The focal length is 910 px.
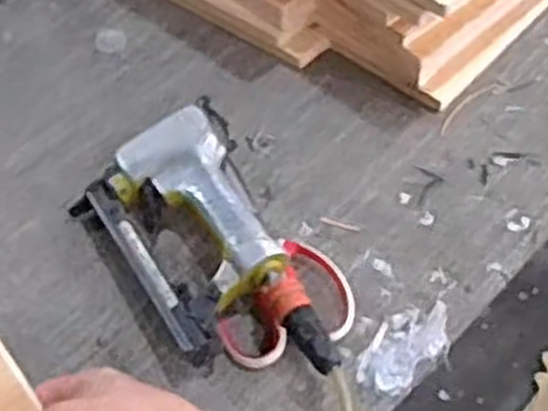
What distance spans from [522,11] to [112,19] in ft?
1.27

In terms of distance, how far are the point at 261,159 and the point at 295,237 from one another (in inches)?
3.39

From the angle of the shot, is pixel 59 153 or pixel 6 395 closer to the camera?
pixel 6 395

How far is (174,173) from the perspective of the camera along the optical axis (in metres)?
0.72

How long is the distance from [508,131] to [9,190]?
42.3 centimetres

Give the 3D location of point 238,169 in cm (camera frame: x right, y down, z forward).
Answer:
(-2.9, -3.0, 76.4)

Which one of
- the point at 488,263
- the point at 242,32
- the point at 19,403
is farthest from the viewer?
the point at 242,32

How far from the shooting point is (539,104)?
0.79 meters

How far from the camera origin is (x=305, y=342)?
631mm

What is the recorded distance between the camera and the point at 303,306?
0.64m

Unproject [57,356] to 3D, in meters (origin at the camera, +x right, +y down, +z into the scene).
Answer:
(-0.157, 0.110, 0.673)

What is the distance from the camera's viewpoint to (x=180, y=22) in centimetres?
87.4

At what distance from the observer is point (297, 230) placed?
730 mm

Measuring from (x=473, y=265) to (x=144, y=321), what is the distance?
25.6cm

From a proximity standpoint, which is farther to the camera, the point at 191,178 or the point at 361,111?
the point at 361,111

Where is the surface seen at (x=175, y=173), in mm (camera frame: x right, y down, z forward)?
(-77, -25, 724)

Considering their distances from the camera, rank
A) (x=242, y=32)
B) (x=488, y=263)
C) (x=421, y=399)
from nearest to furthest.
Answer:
(x=488, y=263) < (x=242, y=32) < (x=421, y=399)

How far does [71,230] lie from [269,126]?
0.19 m

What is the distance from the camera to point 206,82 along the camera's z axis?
82.7 cm

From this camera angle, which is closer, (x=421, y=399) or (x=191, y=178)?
(x=191, y=178)

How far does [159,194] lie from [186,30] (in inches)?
8.27

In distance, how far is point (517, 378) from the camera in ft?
3.91

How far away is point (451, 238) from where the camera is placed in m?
0.72
